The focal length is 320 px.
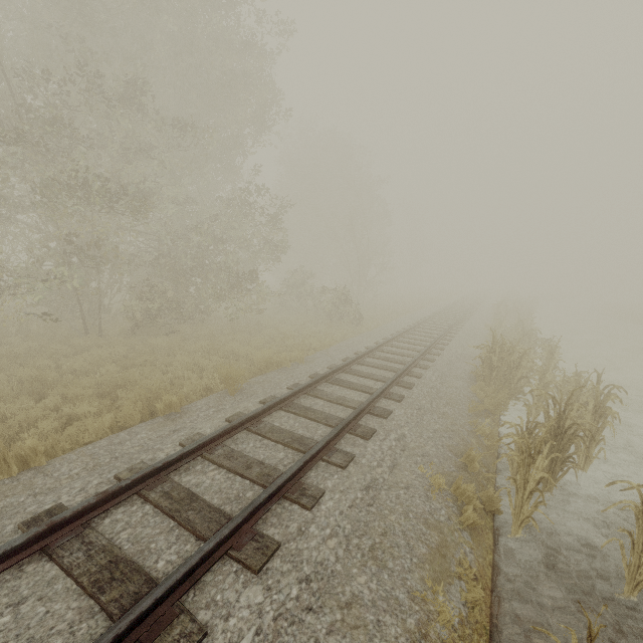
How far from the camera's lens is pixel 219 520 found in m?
3.70

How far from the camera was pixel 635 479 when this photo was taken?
6559 millimetres

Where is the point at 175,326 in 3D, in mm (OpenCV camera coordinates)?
(-6835, 211, 15031)

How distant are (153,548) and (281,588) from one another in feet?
4.67

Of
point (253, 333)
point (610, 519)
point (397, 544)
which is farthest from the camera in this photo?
point (253, 333)

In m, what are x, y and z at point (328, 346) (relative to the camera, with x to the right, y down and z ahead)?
(0.25, 0.95, 12.45)

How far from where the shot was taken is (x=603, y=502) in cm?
577

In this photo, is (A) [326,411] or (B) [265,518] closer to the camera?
(B) [265,518]

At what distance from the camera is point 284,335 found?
13.3 m

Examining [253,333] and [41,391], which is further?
[253,333]

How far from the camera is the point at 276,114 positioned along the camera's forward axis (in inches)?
639

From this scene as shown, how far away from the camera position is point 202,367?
1004cm

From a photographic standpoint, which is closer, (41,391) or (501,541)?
(501,541)

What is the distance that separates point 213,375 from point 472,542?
23.0 ft

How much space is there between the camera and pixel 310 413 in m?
6.48

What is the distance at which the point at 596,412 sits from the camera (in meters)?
6.38

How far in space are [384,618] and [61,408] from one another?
7.21 metres

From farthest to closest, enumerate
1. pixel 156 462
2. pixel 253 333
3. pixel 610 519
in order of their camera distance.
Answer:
pixel 253 333 → pixel 610 519 → pixel 156 462

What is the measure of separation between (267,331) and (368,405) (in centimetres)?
843

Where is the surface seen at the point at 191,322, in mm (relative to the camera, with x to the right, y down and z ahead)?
(-6282, 24, 15523)

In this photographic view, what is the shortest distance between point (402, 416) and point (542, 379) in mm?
5497

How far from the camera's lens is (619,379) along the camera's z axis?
45.1 feet
